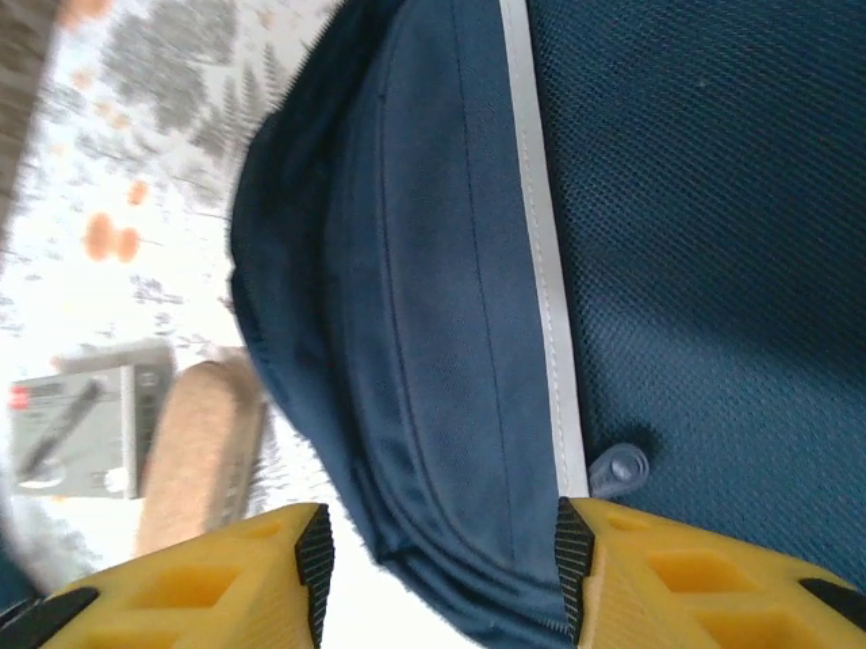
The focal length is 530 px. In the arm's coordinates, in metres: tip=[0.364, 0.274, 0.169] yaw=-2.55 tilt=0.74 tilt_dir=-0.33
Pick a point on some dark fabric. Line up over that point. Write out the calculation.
Dark fabric: pixel (383, 283)
Where the gripper would land: (564, 467)
Offset right in the image ≈ -0.061 m
Offset up in the image ≈ 0.063 m
Image right, in the arm's axes = (cos(yaw), sin(yaw)) = (cos(-2.55), sin(-2.55)) = (-0.830, -0.558)
Image up, in the arm's axes = (-sin(yaw), cos(yaw)) = (0.558, -0.830)
Move = offset right × image right + offset up × image up = -0.061 × (-0.830, -0.558) + 0.063 × (0.558, -0.830) = (0.086, -0.018) m
Goal = tip + move = (0.364, 0.274) + (0.086, -0.018) = (0.450, 0.256) m
Distance to move = √(0.086² + (-0.018)²) = 0.088 m
Lined up to begin with (within 0.02 m)? 0.088 ≥ 0.02, so no
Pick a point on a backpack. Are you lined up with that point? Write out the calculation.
Backpack: pixel (545, 235)
Where the gripper would land: (564, 467)
Offset right in the image ≈ -0.002 m
Offset up in the image ≈ 0.072 m
Image right, in the arm's axes = (cos(yaw), sin(yaw)) = (cos(-2.55), sin(-2.55)) = (-0.830, -0.558)
Image up, in the arm's axes = (-sin(yaw), cos(yaw)) = (0.558, -0.830)
Move = offset right × image right + offset up × image up = -0.002 × (-0.830, -0.558) + 0.072 × (0.558, -0.830) = (0.042, -0.059) m
Goal = tip + move = (0.364, 0.274) + (0.042, -0.059) = (0.406, 0.215) m
Distance to move = √(0.042² + (-0.059)²) = 0.072 m
Lined up (within 0.02 m)? 0.072 ≥ 0.02, so no
